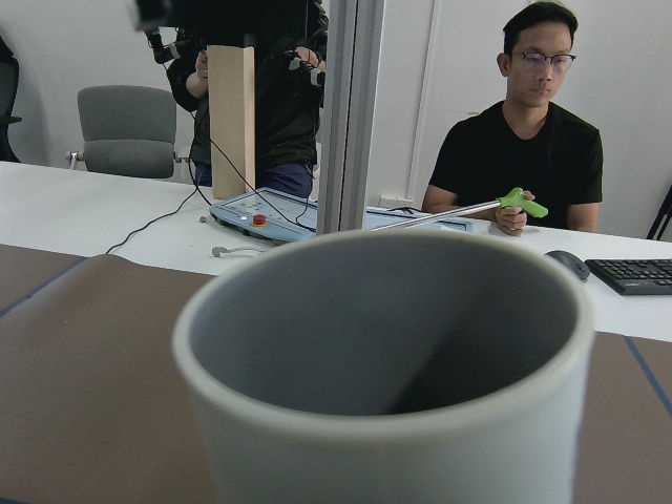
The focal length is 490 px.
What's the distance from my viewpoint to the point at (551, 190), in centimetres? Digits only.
138.3

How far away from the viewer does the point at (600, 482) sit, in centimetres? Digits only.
43.6

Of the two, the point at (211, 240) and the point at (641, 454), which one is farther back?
point at (211, 240)

